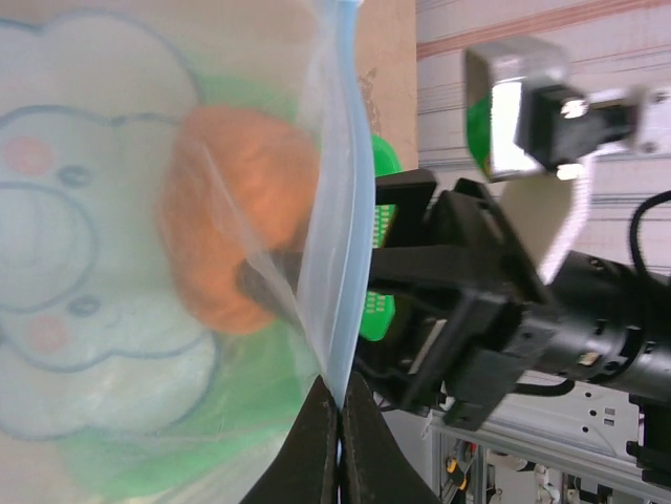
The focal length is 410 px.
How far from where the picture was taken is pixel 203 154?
258 millimetres

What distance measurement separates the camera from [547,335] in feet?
0.42

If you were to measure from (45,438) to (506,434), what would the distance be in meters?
0.82

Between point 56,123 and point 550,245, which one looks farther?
point 56,123

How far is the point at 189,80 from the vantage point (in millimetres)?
266

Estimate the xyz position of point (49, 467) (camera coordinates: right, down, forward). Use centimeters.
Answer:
(-15.6, 12.1, 22.4)

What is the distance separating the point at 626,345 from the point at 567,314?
3.1 centimetres

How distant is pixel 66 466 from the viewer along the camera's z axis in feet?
0.75

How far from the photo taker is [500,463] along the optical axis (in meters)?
1.18

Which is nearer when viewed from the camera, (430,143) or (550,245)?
(550,245)

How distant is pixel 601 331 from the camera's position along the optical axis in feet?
0.53

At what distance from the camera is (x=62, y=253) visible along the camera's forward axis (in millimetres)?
224

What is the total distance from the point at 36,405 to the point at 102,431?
0.125 feet

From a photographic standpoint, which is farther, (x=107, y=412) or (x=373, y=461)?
(x=107, y=412)

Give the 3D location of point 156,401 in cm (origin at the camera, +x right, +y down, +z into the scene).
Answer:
(-11.0, 9.6, 25.5)

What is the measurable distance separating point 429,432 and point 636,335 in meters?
0.80

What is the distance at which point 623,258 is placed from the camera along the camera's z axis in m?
0.66
